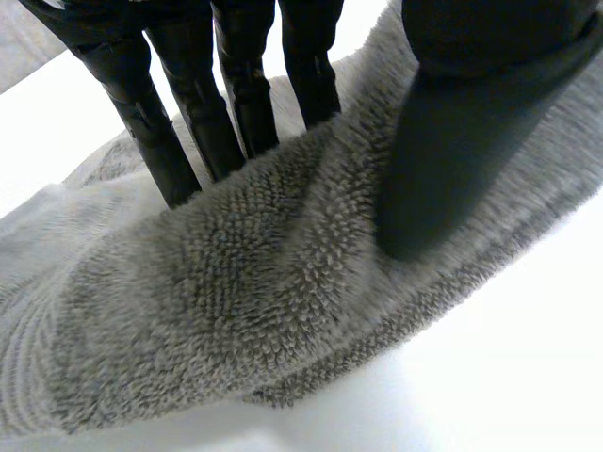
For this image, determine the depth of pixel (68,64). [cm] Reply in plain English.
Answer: In this image, the depth of pixel (68,64) is roughly 52.7 cm.
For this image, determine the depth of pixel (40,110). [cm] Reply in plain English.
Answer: In this image, the depth of pixel (40,110) is roughly 45.6 cm.
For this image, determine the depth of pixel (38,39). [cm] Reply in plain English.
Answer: In this image, the depth of pixel (38,39) is roughly 53.9 cm.
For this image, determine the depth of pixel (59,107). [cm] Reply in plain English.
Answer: In this image, the depth of pixel (59,107) is roughly 44.7 cm.
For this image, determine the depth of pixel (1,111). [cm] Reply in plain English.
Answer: In this image, the depth of pixel (1,111) is roughly 48.4 cm.
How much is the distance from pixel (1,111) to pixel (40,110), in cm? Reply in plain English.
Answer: The straight-line distance between pixel (1,111) and pixel (40,110) is 7.7 cm.
